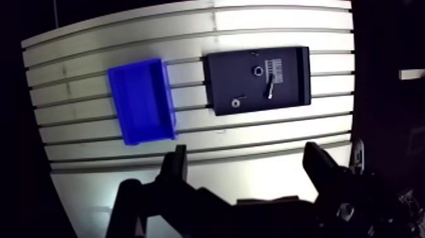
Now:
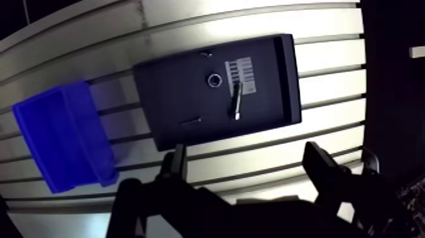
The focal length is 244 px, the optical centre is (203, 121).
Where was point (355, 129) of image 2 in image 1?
[346, 117]
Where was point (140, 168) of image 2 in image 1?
[194, 132]
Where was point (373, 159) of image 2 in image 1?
[359, 142]
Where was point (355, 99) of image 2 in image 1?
[346, 95]
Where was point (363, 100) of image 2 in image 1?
[352, 96]
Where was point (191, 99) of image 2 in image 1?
[241, 82]
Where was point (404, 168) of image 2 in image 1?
[390, 179]
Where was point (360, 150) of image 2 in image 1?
[349, 134]
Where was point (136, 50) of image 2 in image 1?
[207, 45]
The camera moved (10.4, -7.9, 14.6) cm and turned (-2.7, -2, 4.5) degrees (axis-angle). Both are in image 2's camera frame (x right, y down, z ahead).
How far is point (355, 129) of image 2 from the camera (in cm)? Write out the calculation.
Match in image 1: (346, 117)
Lens distortion: too large to triangulate
Depth ≈ 36.4 cm
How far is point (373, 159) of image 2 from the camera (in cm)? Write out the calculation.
Match in image 1: (359, 142)
Lens distortion: too large to triangulate
Depth ≈ 38.1 cm
